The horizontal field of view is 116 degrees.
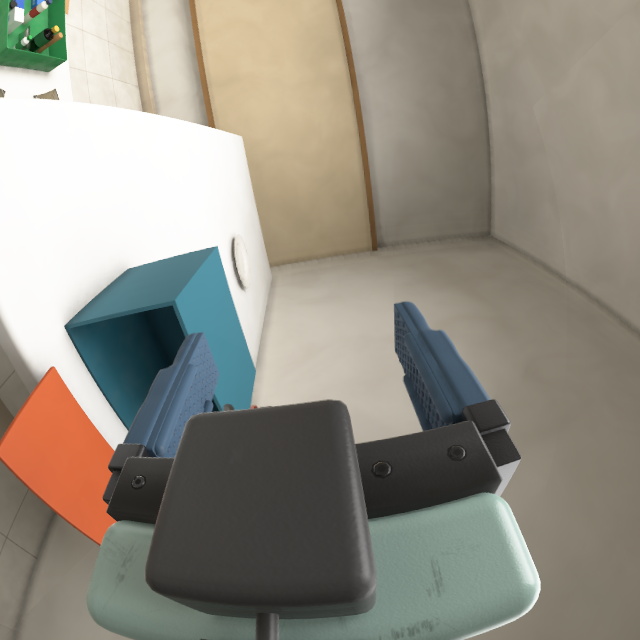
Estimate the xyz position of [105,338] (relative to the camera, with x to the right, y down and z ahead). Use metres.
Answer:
(-0.321, 0.028, 0.396)

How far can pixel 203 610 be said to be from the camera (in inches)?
1.26

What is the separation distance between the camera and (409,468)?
0.062 metres

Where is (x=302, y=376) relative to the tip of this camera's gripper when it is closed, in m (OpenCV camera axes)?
(-0.059, 0.212, 1.069)

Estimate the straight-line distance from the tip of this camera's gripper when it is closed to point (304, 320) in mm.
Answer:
1449

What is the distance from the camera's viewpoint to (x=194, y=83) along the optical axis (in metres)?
1.685

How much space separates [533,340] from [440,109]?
1.822 metres

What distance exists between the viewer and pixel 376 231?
2360 millimetres

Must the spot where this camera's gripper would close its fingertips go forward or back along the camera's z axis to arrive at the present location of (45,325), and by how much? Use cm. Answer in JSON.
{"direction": "forward", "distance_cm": 12.2}

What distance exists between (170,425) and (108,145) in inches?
22.72

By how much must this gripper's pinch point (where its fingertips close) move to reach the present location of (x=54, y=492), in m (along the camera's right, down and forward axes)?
(-0.256, 0.162, 0.043)

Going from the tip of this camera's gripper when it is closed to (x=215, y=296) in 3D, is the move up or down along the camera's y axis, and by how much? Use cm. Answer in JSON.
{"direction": "up", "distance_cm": 4.5}

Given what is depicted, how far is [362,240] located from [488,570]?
240.3 cm

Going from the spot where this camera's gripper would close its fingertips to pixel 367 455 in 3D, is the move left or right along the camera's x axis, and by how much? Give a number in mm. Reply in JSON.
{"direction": "right", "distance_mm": 20}

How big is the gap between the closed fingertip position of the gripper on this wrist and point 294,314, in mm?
1524

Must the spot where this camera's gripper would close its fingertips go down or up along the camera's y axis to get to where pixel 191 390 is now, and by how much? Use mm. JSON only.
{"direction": "down", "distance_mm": 20}

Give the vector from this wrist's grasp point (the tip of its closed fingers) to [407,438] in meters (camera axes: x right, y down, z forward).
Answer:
(0.030, 0.018, -0.088)

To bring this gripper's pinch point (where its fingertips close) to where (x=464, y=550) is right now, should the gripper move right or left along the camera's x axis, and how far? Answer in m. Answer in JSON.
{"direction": "right", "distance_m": 0.036}

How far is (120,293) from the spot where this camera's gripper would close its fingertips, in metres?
0.342

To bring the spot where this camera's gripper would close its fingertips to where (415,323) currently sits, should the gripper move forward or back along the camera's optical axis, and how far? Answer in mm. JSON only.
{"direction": "back", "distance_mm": 27}
